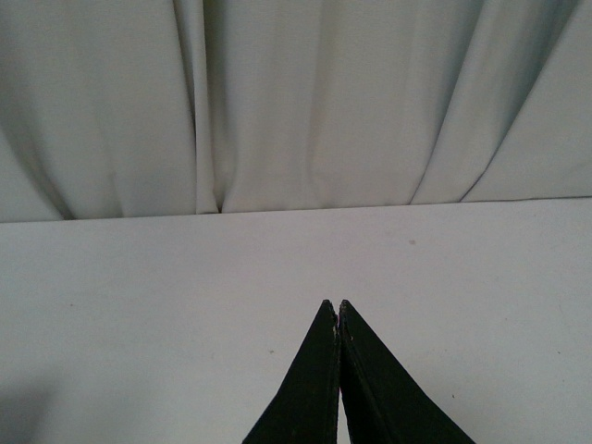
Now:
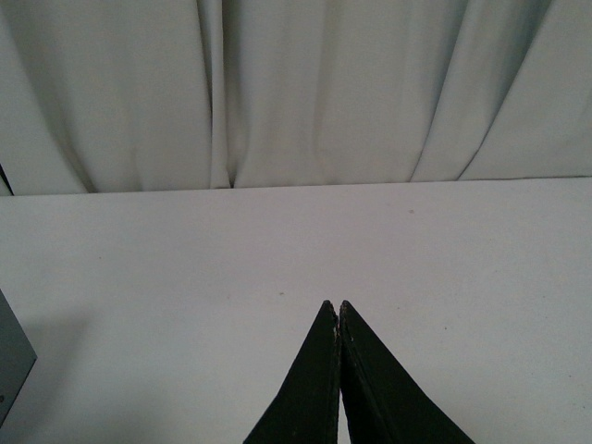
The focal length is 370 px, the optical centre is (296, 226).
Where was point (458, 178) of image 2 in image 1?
[461, 200]
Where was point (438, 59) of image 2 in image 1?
[444, 76]
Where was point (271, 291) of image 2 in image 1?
[260, 345]
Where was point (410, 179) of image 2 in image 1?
[410, 202]
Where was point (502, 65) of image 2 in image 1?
[513, 81]
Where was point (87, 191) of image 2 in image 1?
[62, 218]
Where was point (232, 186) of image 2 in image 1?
[220, 211]
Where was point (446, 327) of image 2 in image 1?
[456, 391]
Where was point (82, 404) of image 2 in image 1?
out of view
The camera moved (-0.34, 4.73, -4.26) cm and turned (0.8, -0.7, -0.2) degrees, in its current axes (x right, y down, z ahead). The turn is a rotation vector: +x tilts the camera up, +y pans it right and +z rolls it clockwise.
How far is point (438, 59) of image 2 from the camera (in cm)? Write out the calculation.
Same point in image 1: (444, 76)
Lens distortion: small
Without the rotation = (444, 76) rotated by (-0.8, 0.7, 0.2) degrees = (449, 82)
Parallax in y = 82 - 59 = 23 px
Pixels from centre = 82 - 226 = -144 px
Depth = (focal length * move down - pixels from centre * move ahead) / parallax = (370 * 4.73 - (-144) * (-4.26)) / 23 = (1750.1 - 613.44) / 23 = 1136.66 / 23 = 49.4 cm
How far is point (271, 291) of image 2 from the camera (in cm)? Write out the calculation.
Same point in image 1: (260, 345)
Lens distortion: small
Without the rotation = (260, 345) rotated by (-0.8, 0.7, 0.2) degrees = (264, 350)
Parallax in y = 350 - 291 = 59 px
Pixels from centre = 350 - 226 = 124 px
Depth = (focal length * move down - pixels from centre * move ahead) / parallax = (370 * 4.73 - 124 * (-4.26)) / 59 = (1750.1 - (-528.24)) / 59 = 2278.34 / 59 = 38.6 cm
